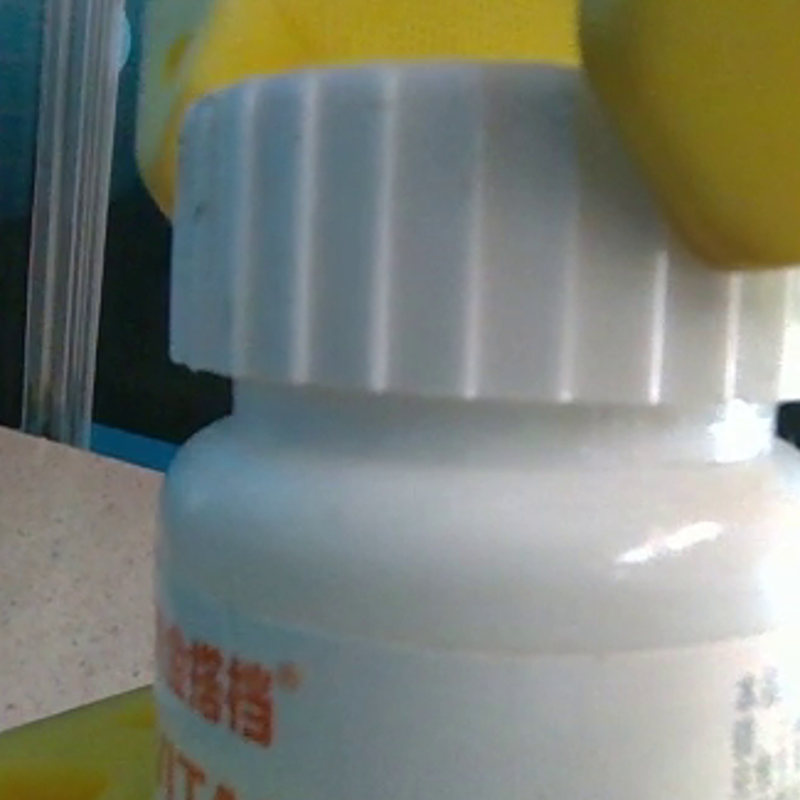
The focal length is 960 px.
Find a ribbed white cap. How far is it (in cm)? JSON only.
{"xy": [402, 227], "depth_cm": 4.8}
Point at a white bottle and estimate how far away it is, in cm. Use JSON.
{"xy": [500, 555], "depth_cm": 4.9}
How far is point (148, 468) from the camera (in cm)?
74.3
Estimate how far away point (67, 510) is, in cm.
61.2
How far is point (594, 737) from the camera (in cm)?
4.9
